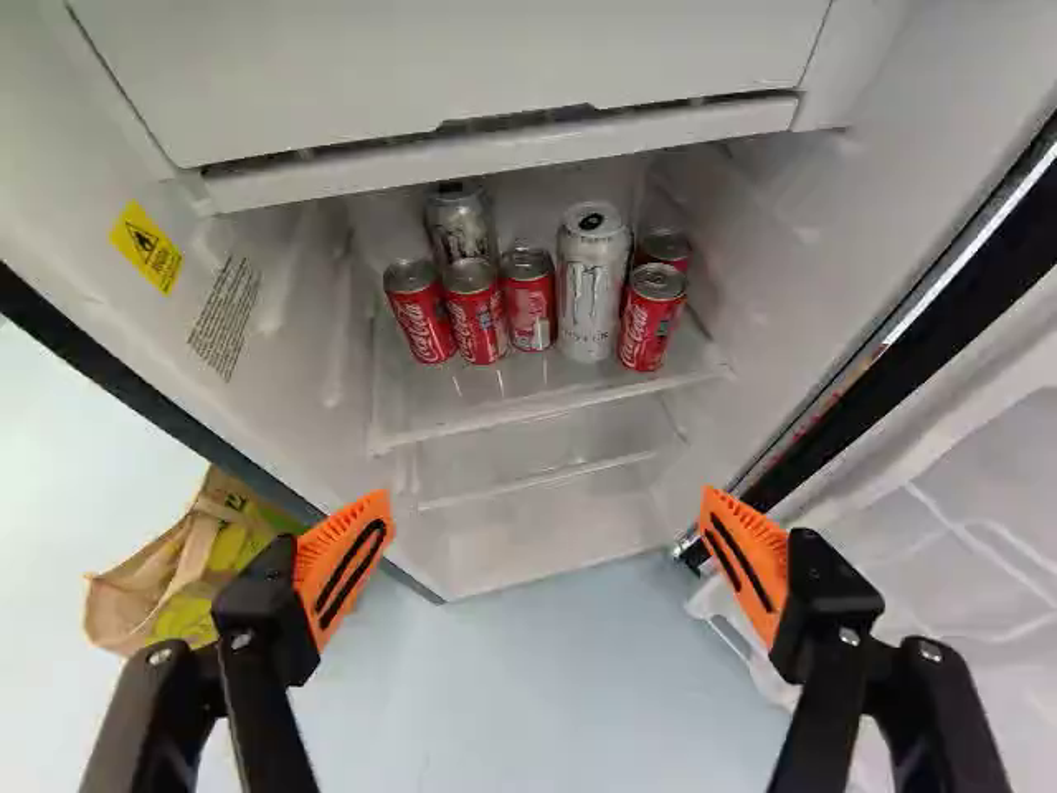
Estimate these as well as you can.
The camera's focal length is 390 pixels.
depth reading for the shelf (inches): 16
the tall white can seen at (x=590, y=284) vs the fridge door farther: tall white can
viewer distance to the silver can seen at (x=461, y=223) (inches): 15
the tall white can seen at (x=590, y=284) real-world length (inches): 6
